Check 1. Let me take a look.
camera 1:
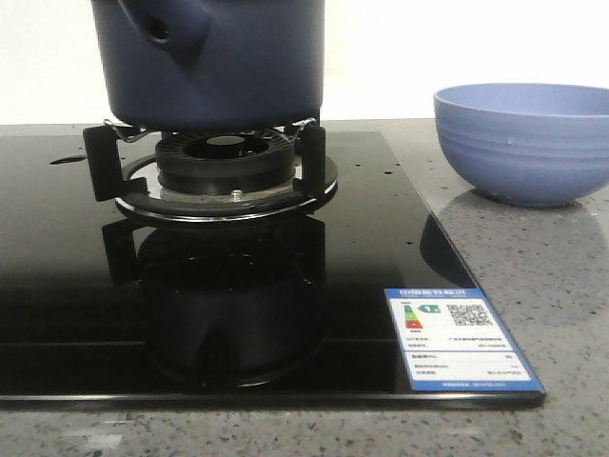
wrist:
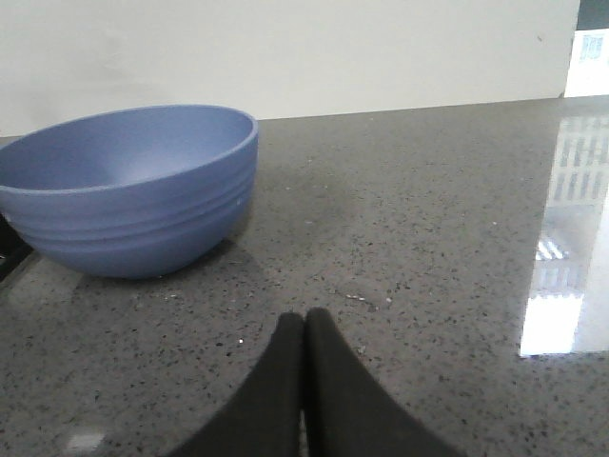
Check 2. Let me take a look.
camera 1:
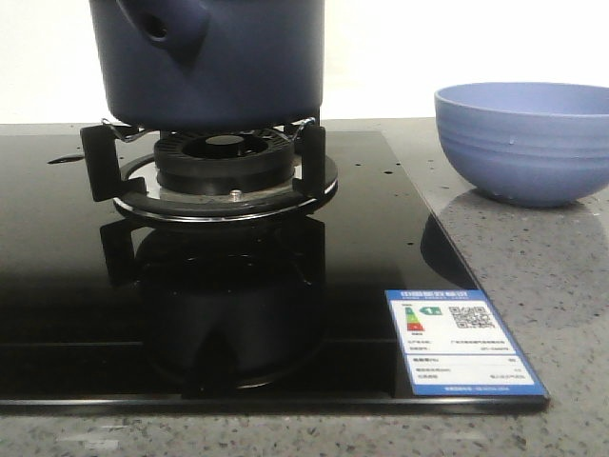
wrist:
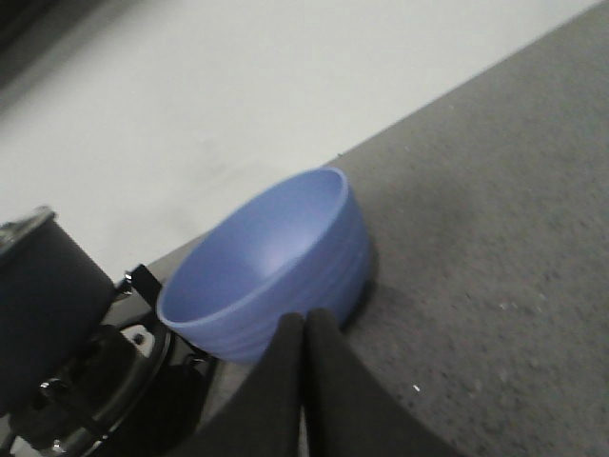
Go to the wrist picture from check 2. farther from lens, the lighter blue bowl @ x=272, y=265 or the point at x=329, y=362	the lighter blue bowl @ x=272, y=265
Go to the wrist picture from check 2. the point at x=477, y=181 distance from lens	34.6cm
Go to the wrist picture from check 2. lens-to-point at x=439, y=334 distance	24.4cm
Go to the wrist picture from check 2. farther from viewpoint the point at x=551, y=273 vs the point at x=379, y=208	the point at x=379, y=208
